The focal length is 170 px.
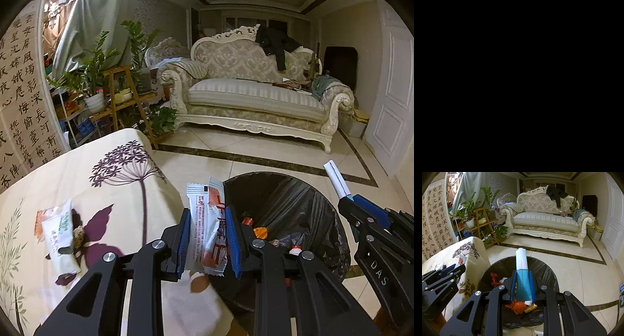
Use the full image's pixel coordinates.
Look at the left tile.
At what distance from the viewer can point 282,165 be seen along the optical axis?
1.209 meters

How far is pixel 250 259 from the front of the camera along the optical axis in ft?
0.218

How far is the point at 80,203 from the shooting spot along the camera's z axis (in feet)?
0.600

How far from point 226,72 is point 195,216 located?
1982 millimetres

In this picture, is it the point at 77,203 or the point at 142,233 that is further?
the point at 77,203

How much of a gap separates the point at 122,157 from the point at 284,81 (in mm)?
1724

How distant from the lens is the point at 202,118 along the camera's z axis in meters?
1.520

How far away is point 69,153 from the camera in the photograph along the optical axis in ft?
0.955

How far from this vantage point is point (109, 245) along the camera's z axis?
141mm

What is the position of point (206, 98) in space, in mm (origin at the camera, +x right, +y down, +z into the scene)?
(-11, -612, 1354)

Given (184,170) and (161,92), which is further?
(161,92)

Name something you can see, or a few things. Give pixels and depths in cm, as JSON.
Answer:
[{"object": "ornate pale sofa", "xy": [254, 98], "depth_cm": 125.2}, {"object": "bench", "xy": [71, 180], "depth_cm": 22.2}]

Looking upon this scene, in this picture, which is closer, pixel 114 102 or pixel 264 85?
pixel 114 102

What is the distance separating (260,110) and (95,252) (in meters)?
1.455

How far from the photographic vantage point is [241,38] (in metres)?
1.516

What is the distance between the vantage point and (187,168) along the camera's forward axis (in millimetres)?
1206

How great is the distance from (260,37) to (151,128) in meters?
1.607

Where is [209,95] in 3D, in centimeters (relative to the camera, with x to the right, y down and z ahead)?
(1.9, -63.4, 133.2)
